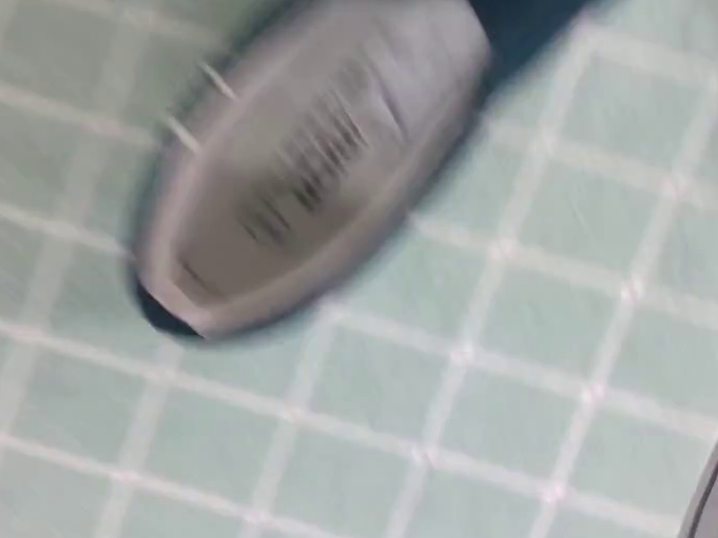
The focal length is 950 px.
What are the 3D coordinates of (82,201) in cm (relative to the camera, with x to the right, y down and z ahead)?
(-9.3, -2.3, 33.4)

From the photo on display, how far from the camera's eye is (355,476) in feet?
1.110

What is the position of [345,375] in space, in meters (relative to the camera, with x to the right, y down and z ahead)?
(-0.005, 0.037, 0.332)

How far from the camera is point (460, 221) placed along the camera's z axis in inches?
12.51

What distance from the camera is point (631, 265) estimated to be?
313 mm

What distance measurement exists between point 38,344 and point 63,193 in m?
0.054

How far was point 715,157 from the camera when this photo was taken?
304mm

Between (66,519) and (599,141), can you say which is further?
(66,519)

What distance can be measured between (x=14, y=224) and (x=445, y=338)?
152 millimetres

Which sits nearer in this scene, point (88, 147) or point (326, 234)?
point (326, 234)

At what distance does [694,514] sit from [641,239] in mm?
96

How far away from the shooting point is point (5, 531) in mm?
360

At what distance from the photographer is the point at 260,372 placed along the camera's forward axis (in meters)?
0.336

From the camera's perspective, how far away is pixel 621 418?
322mm

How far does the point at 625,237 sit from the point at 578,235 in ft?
0.052

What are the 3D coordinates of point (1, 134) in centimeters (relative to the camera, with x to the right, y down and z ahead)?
(-12.0, -4.6, 33.5)

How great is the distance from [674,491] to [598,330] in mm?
63

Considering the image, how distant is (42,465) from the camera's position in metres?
0.353

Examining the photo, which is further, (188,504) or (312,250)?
(188,504)

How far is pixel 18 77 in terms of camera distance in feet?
1.086
